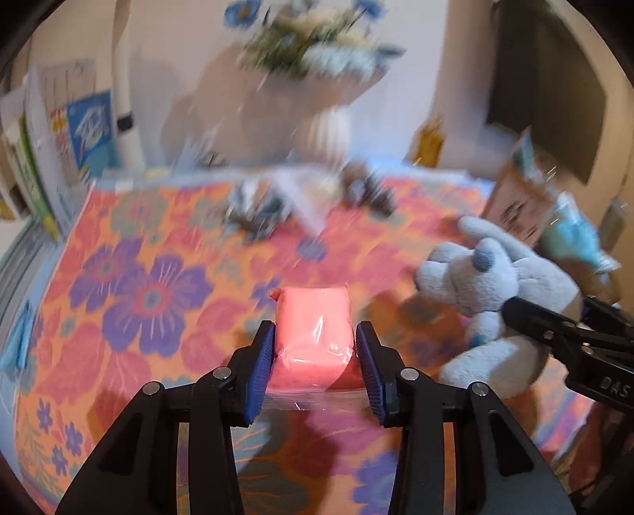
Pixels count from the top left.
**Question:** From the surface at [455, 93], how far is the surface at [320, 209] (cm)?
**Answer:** 48.5 cm.

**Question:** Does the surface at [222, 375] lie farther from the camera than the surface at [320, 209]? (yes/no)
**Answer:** No.

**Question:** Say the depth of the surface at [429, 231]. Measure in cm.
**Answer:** 29.2 cm.

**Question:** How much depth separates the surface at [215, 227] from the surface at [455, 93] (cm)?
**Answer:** 13.5 cm.

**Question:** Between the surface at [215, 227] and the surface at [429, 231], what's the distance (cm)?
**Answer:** 26.5 cm.

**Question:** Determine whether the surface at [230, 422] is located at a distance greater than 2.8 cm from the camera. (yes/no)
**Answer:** Yes.

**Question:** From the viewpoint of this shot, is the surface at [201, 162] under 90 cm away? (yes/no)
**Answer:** Yes.

